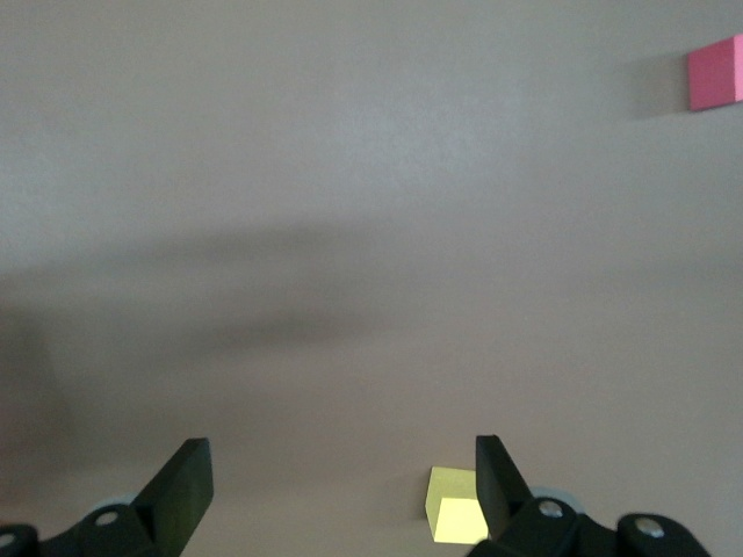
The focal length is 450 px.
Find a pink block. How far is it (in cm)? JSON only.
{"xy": [715, 64], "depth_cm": 44.3}
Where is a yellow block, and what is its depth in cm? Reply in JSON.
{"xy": [453, 507], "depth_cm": 50.7}
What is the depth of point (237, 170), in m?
0.470
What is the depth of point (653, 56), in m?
0.467
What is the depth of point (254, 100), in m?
0.457
